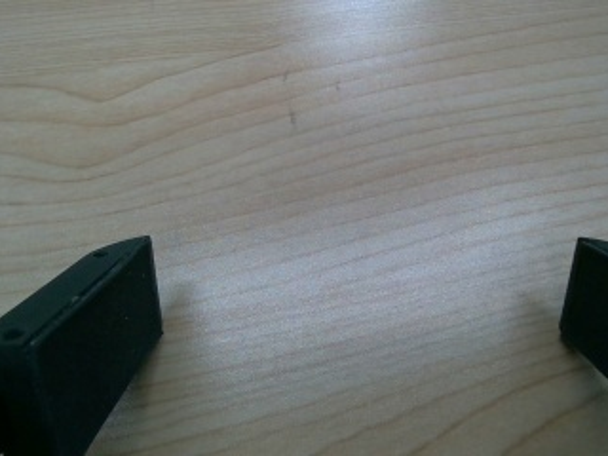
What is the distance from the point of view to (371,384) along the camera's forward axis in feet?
0.30

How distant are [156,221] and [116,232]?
0.035 ft

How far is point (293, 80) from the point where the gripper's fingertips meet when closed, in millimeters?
60

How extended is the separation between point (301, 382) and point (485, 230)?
0.06 meters

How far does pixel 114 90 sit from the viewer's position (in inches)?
5.22

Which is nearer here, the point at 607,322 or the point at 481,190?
the point at 607,322

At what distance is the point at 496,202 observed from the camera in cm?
11.0

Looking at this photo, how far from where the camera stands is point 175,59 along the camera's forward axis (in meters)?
0.14

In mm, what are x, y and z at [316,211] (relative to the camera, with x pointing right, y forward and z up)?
(3, 111, 4)

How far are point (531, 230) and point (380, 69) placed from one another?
68mm

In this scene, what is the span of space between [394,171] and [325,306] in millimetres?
43

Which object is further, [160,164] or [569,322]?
[160,164]

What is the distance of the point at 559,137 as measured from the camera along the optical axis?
0.12m

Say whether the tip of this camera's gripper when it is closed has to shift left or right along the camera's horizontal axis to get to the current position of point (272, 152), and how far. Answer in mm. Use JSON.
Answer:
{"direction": "left", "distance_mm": 24}

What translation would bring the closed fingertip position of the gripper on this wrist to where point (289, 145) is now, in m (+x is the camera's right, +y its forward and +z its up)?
(-0.019, 0.008, 0.032)

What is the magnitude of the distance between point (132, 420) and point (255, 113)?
8.8cm

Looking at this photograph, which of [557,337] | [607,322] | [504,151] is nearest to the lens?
[607,322]

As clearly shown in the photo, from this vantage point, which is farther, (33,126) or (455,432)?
(33,126)

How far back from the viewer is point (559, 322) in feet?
0.31

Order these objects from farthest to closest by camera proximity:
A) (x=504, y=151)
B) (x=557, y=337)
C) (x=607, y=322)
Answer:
(x=504, y=151) > (x=557, y=337) > (x=607, y=322)

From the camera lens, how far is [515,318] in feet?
0.32

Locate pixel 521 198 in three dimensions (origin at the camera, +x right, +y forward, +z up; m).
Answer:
(0.060, 0.110, 0.008)

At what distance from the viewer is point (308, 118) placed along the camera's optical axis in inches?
4.90

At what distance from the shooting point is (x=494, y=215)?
108 millimetres

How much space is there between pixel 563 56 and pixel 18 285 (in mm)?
176

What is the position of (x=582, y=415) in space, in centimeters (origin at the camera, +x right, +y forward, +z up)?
(6.1, 8.7, -4.1)

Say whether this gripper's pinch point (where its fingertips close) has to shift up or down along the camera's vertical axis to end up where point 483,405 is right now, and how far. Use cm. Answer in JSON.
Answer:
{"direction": "down", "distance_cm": 3.2}
